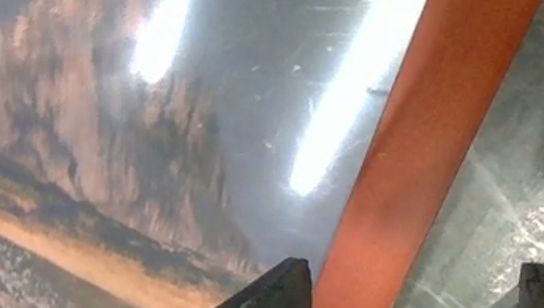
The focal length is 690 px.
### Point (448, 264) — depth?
18.1cm.

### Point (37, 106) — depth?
20.5cm.

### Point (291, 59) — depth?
16.3cm.

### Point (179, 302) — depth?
21.8cm.

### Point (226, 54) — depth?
17.0cm.

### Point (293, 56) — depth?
16.2cm.

